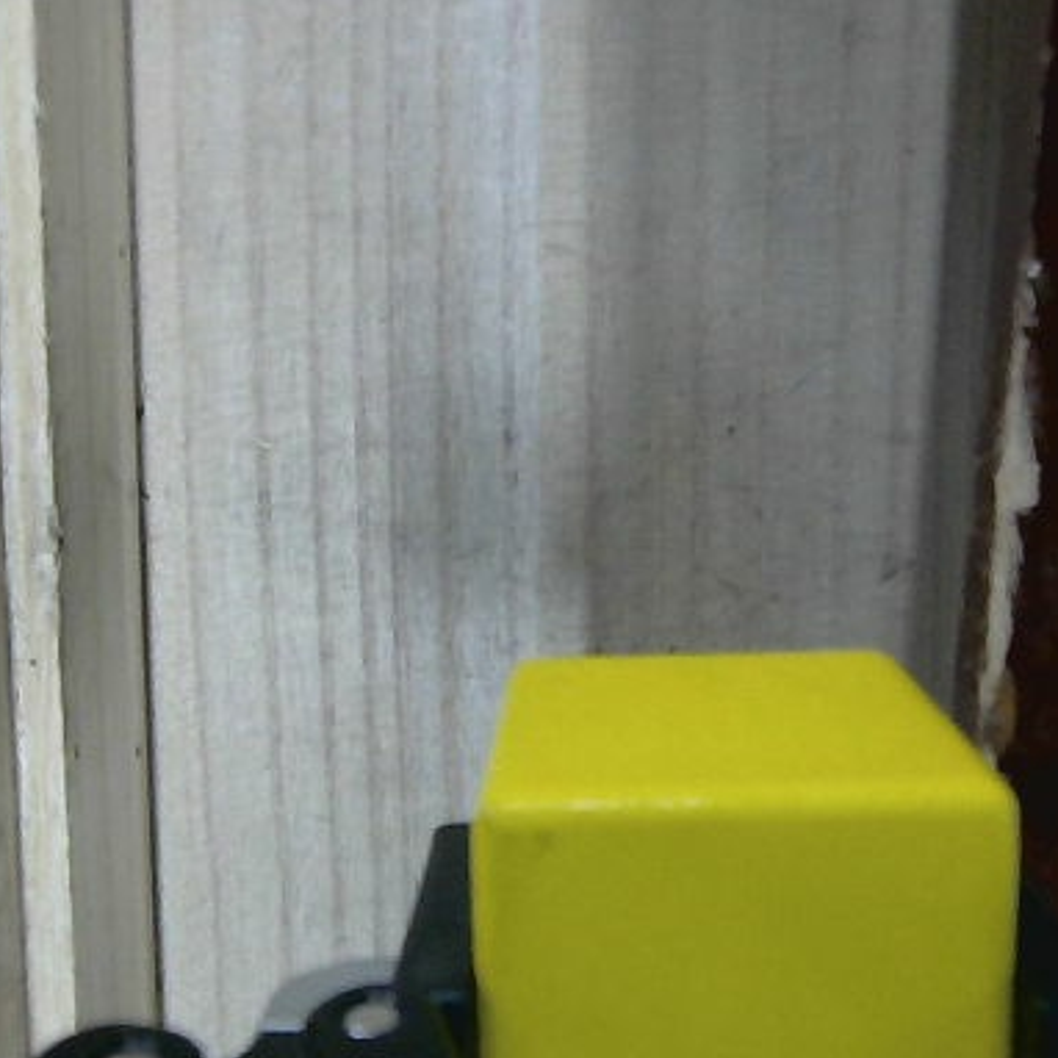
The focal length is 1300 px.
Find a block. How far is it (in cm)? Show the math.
Position in the image: (746, 857)
Opposite edges: (474, 900), (1015, 900)
Size in the image = 1015 - 474 = 541 px
Physical size ≈ 5.2 cm
Distance from the camera = focal length · physical size / size in the image = 1300 · 5.2 / 541 = 12.5 cm
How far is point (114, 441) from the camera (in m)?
0.235
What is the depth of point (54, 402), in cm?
21.0
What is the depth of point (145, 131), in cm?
23.9
